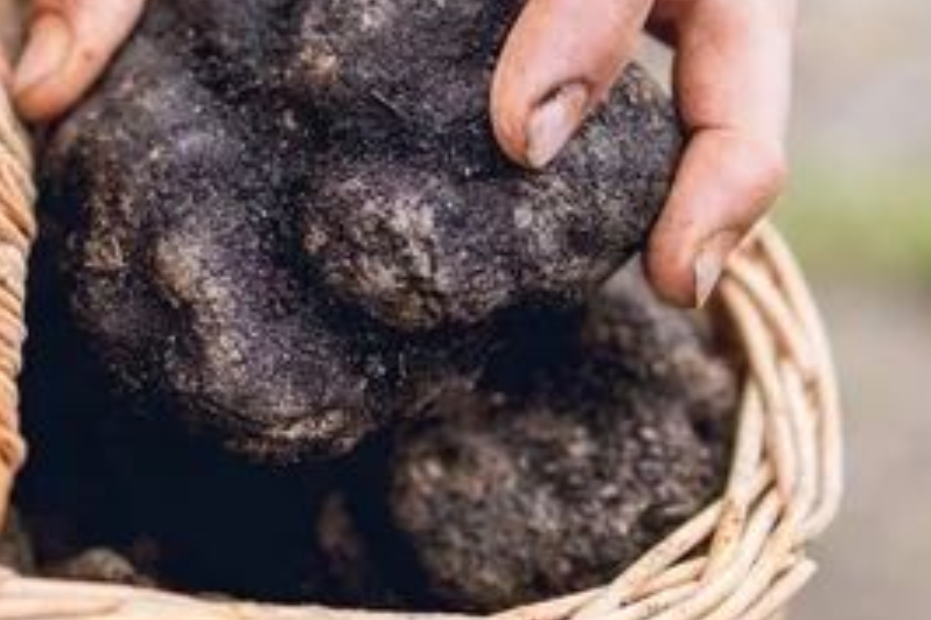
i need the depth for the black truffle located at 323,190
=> 434 millimetres
